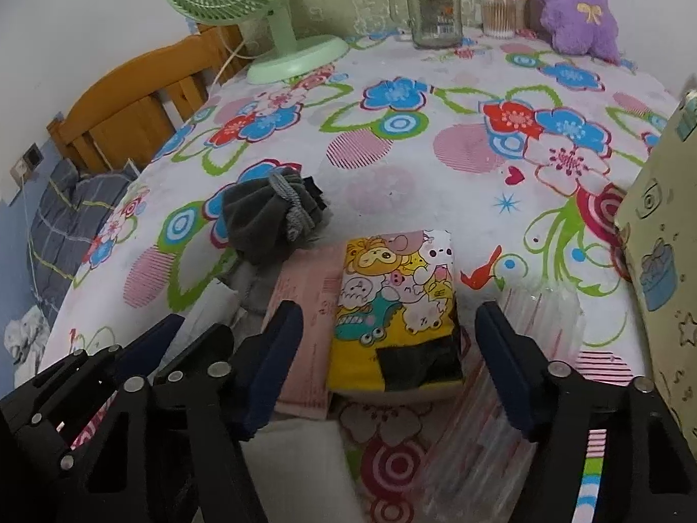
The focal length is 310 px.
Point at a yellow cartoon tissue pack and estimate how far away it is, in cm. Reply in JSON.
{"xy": [397, 340], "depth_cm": 11.3}
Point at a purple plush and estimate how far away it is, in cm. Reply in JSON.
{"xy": [578, 18], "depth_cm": 31.1}
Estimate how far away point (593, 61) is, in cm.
33.5
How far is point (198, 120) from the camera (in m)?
0.37
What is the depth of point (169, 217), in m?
0.23
